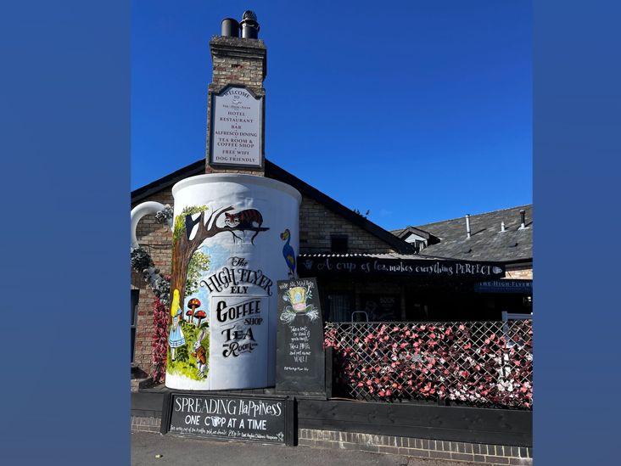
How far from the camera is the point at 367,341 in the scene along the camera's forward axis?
573cm

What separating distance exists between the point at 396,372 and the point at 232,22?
8.50 m

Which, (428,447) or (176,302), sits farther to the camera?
(176,302)

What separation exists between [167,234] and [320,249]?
352cm

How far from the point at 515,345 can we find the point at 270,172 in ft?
24.4

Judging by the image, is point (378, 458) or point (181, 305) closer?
point (378, 458)

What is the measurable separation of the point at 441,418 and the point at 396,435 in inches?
22.4

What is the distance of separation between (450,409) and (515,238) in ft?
56.7

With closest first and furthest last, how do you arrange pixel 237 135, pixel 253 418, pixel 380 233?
pixel 253 418 < pixel 237 135 < pixel 380 233

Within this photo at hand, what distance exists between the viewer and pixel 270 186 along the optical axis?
293 inches

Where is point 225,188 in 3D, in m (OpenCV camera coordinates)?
(-1.35, -0.70, 7.20)

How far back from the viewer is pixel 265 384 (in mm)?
7002

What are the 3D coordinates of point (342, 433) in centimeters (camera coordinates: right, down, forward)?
(39, 242, 541)

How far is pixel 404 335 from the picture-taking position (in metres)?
5.53

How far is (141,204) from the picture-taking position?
346 inches

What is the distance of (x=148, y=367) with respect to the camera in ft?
31.5

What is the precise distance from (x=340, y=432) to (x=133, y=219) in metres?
5.63

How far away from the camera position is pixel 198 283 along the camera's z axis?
7.08m

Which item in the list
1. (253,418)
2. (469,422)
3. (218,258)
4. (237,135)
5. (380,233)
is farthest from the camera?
(380,233)

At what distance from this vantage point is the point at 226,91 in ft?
31.5

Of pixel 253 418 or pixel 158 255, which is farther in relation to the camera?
pixel 158 255

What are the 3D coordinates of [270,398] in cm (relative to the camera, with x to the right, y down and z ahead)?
(-52, 214, 583)

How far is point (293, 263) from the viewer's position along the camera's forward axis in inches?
312
